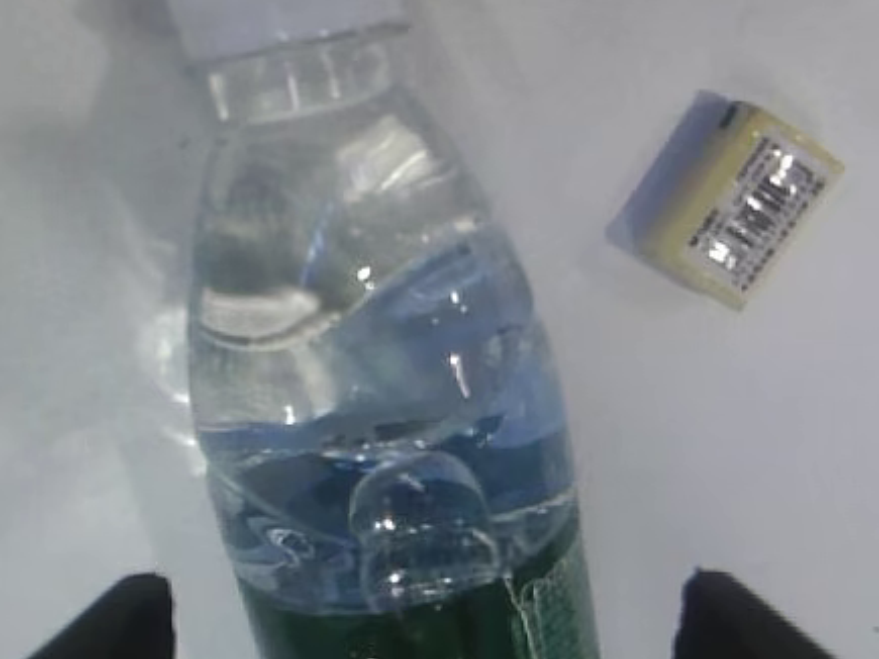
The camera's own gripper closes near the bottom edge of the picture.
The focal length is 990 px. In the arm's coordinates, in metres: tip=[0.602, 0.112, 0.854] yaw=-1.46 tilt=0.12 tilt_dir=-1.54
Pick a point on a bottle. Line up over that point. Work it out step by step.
Bottle: at (391, 457)
Where the gripper would land: (406, 542)
Gap right in the picture ≈ -0.002 m
Gap up in the picture ≈ 0.013 m
Picture right, in the arm's axes = (cos(yaw), sin(yaw)) = (cos(-1.46), sin(-1.46)) = (0.111, -0.994)
Picture up, in the arm's axes = (-sin(yaw), cos(yaw)) = (0.994, 0.111)
Move = gap right * picture right + gap up * picture up = -0.002 * (0.111, -0.994) + 0.013 * (0.994, 0.111) = (0.013, 0.003) m
Target = tip + move = (0.602, 0.112) + (0.013, 0.003) = (0.615, 0.115) m
Distance to move = sqrt(0.013^2 + 0.003^2) = 0.013 m
Already lined up (within 0.02 m)? 0.013 < 0.02, so yes
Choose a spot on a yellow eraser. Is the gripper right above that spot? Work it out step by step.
Yellow eraser: at (730, 201)
Where the gripper would land: (406, 542)
Gap right in the picture ≈ 0.063 m
Gap up in the picture ≈ 0.039 m
Picture right, in the arm's axes = (cos(yaw), sin(yaw)) = (cos(-1.46), sin(-1.46)) = (0.111, -0.994)
Picture up, in the arm's axes = (-sin(yaw), cos(yaw)) = (0.994, 0.111)
Move = gap right * picture right + gap up * picture up = 0.063 * (0.111, -0.994) + 0.039 * (0.994, 0.111) = (0.046, -0.058) m
Target = tip + move = (0.602, 0.112) + (0.046, -0.058) = (0.648, 0.054) m
Distance to move = sqrt(0.046^2 + (-0.058)^2) = 0.074 m
Lined up (within 0.02 m)? 0.074 >= 0.02, so no
